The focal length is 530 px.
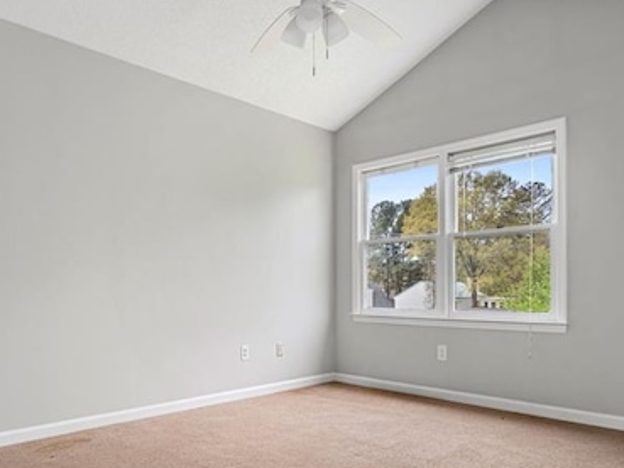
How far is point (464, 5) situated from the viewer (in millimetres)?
4232

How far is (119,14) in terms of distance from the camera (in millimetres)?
3285

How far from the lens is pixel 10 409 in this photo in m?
2.93

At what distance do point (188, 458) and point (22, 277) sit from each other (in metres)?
1.47

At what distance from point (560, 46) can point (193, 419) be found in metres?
3.62

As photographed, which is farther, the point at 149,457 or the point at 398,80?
the point at 398,80

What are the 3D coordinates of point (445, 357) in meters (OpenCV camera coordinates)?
(1.07, 1.02, 4.39)

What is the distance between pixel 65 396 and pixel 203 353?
111 cm

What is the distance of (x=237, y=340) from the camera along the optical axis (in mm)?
4284

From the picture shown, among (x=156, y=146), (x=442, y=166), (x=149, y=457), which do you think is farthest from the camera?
(x=442, y=166)

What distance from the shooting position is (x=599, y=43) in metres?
3.83

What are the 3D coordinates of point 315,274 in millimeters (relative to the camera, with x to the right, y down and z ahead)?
(17, 395, 5063)

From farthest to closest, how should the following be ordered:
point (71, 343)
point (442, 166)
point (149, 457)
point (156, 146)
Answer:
1. point (442, 166)
2. point (156, 146)
3. point (71, 343)
4. point (149, 457)

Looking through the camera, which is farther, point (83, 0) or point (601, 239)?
point (601, 239)

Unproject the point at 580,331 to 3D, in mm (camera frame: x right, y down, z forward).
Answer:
(1790, 674, 3738)

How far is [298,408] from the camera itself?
3981 mm

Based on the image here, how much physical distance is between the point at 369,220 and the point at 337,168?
626 mm

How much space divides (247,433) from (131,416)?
2.86 ft

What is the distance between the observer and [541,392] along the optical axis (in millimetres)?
3870

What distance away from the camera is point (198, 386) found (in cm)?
395

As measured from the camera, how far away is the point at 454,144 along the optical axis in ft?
14.7

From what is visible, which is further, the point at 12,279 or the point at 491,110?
the point at 491,110

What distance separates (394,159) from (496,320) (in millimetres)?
1640
